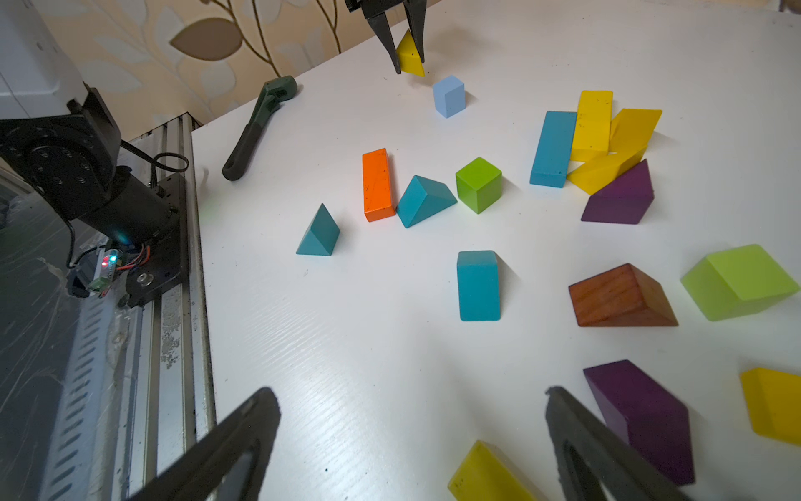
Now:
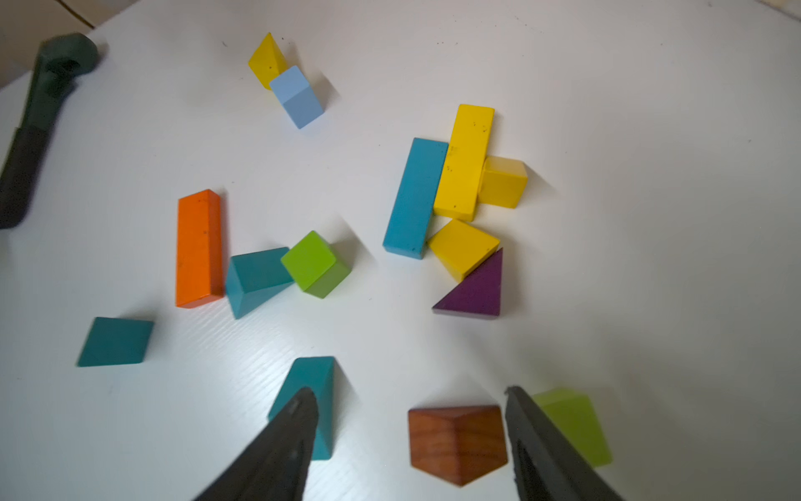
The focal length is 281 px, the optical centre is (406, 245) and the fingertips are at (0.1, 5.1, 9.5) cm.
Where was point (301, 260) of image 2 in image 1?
[470, 173]
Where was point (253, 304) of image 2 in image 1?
[423, 215]
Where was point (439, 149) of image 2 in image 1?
[569, 116]
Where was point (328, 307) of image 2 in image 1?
[484, 220]
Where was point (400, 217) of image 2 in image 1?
[543, 155]
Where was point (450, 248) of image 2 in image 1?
[590, 174]
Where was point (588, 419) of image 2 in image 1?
[765, 259]
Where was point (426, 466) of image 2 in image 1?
[597, 315]
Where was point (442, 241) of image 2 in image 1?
[581, 173]
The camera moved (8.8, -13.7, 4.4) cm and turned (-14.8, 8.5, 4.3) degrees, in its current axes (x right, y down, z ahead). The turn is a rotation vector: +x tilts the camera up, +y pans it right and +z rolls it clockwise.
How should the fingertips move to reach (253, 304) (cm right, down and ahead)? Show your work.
In image 1: (423, 215)
Lens distortion: small
Without the rotation = (423, 215) rotated by (14.8, -8.5, -4.3) degrees = (375, 138)
Parallax in y = 138 − 304 = -166 px
Pixels from centre = 138 − 245 = -107 px
Depth = (focal length × move down − pixels from centre × move ahead) / parallax = (281 × (-13.7) − (-107) × 4.4) / (-166) = (-3849.7 − (-470.8)) / (-166) = -3378.9 / (-166) = 20.4 cm
Right of the camera ≈ -11.2 cm
Down from the camera ≈ 4.0 cm
From the fingertips = (right, down, depth) − fingertips = (-11.2, 4.0, 20.4) − (0.1, 5.1, 9.5) = (-11.3, -1.1, 10.9) cm
Between the fingers? no
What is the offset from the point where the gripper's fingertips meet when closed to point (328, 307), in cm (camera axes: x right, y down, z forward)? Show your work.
In image 1: (484, 220)
Lens distortion: small
Without the rotation = (484, 220) rotated by (14.8, -8.5, -4.3) degrees = (439, 141)
Parallax in y = 141 − 307 = -166 px
Pixels from centre = 141 − 245 = -104 px
Depth = (focal length × move down − pixels from centre × move ahead) / parallax = (281 × (-13.7) − (-104) × 4.4) / (-166) = (-3849.7 − (-457.6)) / (-166) = -3392.1 / (-166) = 20.4 cm
Right of the camera ≈ -5.7 cm
Down from the camera ≈ 4.2 cm
From the fingertips = (right, down, depth) − fingertips = (-5.7, 4.2, 20.4) − (0.1, 5.1, 9.5) = (-5.8, -0.9, 10.9) cm
Between the fingers? no
